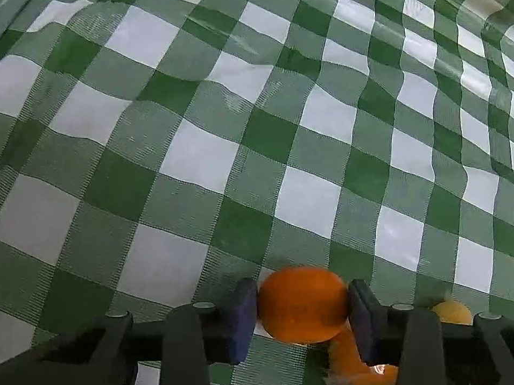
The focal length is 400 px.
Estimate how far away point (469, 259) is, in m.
0.24
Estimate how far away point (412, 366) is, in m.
0.07
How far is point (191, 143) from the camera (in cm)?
19.2
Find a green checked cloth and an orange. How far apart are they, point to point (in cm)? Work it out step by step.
Green checked cloth: at (428, 66), depth ≈ 30.4 cm
Orange: at (302, 304), depth ≈ 14.0 cm
Offset across the image ≈ 17.4 cm
Depth offset = 30.4 - 14.0 = 16.4 cm
Straight-line distance = sqrt(offset across the image^2 + depth offset^2) = sqrt(17.4^2 + 16.4^2) = 23.9 cm
